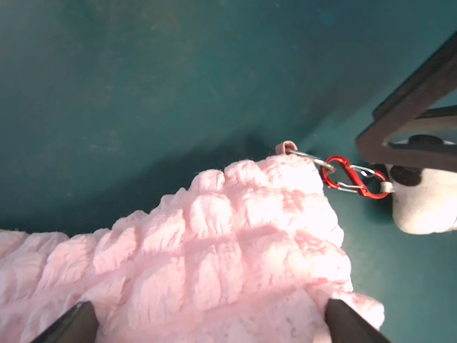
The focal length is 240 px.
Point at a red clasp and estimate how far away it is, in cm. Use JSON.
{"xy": [357, 188], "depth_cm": 18.1}
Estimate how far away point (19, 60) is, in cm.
17.0
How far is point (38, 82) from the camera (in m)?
0.170
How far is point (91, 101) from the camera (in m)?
0.172
